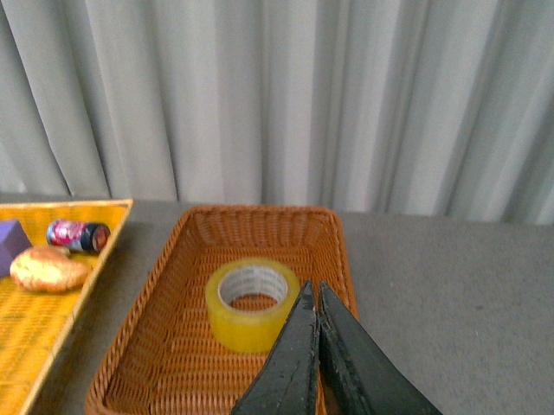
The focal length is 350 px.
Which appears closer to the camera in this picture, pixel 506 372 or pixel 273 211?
pixel 506 372

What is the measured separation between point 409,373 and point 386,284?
0.14 metres

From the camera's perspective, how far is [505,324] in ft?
1.44

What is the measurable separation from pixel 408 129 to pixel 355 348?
2.061 feet

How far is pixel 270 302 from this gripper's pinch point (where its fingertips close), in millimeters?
372

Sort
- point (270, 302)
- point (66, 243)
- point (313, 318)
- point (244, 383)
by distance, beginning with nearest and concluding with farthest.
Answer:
point (313, 318), point (244, 383), point (270, 302), point (66, 243)

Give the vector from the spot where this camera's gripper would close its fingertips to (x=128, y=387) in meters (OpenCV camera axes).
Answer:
(-0.149, 0.145, 0.223)

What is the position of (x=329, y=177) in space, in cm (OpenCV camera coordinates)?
(10.3, -6.8, 68.7)

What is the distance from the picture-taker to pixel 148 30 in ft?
1.78

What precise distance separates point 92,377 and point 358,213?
0.50m

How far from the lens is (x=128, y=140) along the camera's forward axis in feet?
2.05

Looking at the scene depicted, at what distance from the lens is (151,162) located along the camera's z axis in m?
0.66

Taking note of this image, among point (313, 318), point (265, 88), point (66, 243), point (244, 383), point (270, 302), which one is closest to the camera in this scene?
point (313, 318)

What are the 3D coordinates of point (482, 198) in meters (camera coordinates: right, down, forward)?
(0.395, -0.026, 0.658)

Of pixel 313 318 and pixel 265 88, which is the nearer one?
pixel 313 318

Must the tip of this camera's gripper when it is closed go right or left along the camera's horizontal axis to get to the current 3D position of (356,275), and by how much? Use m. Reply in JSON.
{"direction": "right", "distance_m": 0.110}

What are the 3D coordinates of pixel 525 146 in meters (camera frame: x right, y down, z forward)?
(0.422, -0.111, 0.582)

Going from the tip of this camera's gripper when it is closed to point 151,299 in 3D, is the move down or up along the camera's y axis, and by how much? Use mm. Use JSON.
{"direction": "down", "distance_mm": 79}

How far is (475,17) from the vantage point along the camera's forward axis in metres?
0.50

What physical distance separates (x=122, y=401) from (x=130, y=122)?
1.506 ft

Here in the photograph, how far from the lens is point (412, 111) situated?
24.15 inches

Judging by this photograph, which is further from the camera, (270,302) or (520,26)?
(520,26)

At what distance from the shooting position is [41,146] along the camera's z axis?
0.65 m

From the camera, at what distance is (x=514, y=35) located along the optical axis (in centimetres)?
53.1

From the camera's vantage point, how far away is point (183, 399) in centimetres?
34.1

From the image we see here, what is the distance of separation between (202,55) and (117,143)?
22.9 centimetres

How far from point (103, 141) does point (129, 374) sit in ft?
1.58
